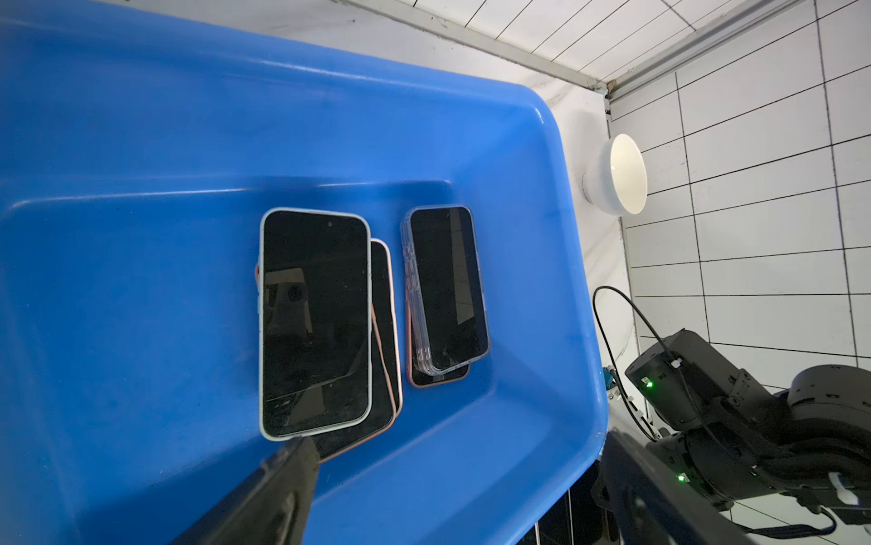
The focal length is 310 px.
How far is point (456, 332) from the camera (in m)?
0.302
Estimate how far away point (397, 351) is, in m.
0.266
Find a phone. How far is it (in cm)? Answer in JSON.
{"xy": [315, 254], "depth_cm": 22.9}
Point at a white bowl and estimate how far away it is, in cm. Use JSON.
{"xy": [615, 176], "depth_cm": 48.5}
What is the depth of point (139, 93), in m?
0.130
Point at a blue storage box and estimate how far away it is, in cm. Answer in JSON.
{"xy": [173, 126], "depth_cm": 15.3}
